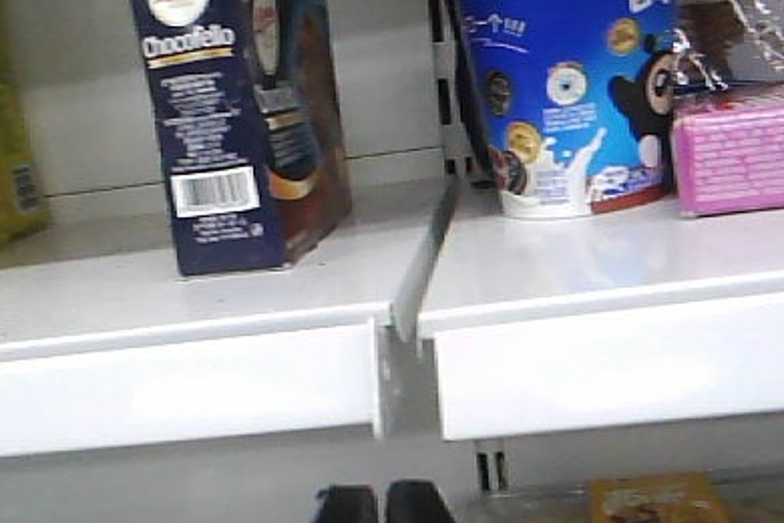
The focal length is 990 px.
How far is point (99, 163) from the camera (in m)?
0.647
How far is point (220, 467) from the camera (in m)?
0.692
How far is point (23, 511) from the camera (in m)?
0.724
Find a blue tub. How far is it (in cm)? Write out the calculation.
Position in the image: (575, 61)
Edges: (471, 73), (677, 52)
Size in the image = sqrt((677 - 471)**2 + (73 - 52)**2) = 207 px
Actual size ~ 7.8 cm
Depth = focal length * actual size / size in the image = 990 * 7.8 / 207 = 37.3 cm
